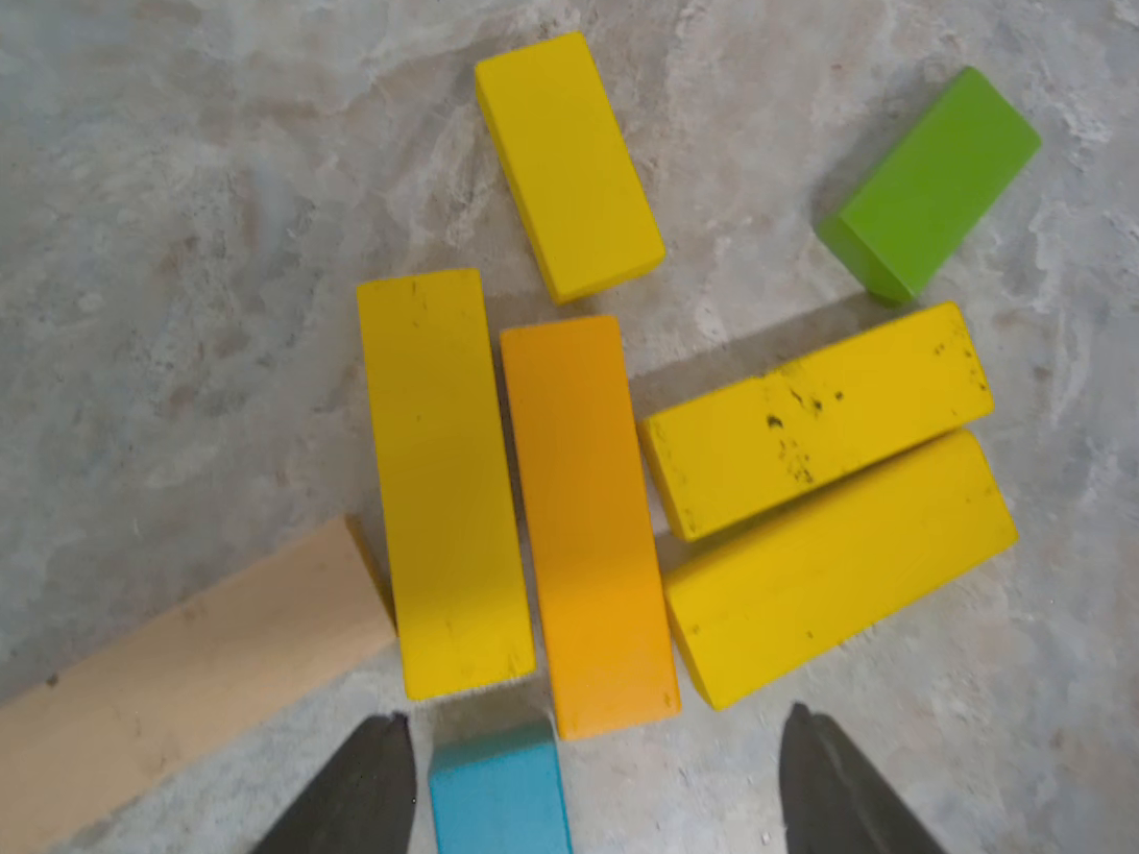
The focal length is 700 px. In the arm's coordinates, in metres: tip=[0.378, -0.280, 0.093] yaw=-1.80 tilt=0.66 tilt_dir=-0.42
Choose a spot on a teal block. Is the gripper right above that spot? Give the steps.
Teal block: pixel (504, 834)
Going straight down, the gripper lands at: (555, 624)
Error right in the picture ≈ -0.011 m
Error up in the picture ≈ -0.042 m
Picture right, in the arm's axes = (cos(yaw), sin(yaw)) = (cos(-1.80), sin(-1.80)) = (-0.227, -0.974)
Picture up, in the arm's axes = (-sin(yaw), cos(yaw)) = (0.974, -0.227)
Move = error right · picture right + error up · picture up = -0.011 · (-0.227, -0.974) + (-0.042) · (0.974, -0.227) = (-0.038, 0.020) m
New position = tip + move = (0.378, -0.280) + (-0.038, 0.020) = (0.340, -0.260) m
Length of the move = √((-0.038)² + 0.020²) = 0.043 m
Lined up (within 0.02 m)? 0.043 ≥ 0.02, so no
